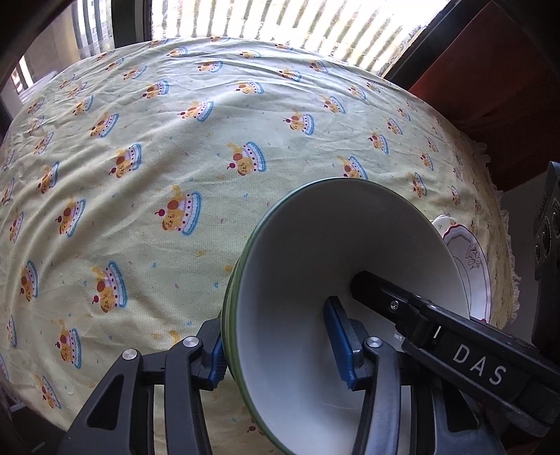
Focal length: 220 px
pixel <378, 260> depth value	0.124 m
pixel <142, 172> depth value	0.152 m
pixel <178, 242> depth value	0.152 m
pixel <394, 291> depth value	0.101 m
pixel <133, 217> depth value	0.144 m
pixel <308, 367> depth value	0.100 m
